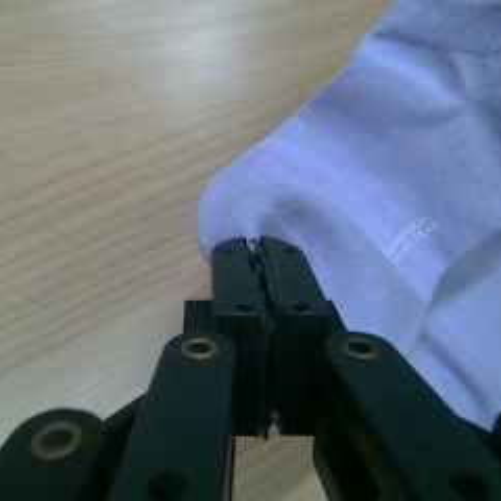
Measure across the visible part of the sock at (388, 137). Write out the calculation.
Physical size ≈ 6.7 cm
Edges: (328, 85), (496, 230)
Apparent size = √((496 − 328)² + (230 − 85)²) = 222 px
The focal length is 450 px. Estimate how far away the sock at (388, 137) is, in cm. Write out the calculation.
Distance = focal length × physical size ÷ apparent size = 450 × 6.7 ÷ 222 = 13.6 cm
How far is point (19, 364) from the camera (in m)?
0.17
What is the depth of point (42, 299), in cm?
18.0
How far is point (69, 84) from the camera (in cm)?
24.7
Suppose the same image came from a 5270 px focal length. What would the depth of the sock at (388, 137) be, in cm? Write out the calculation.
Distance = focal length × physical size ÷ apparent size = 5270 × 6.7 ÷ 222 = 159.0 cm
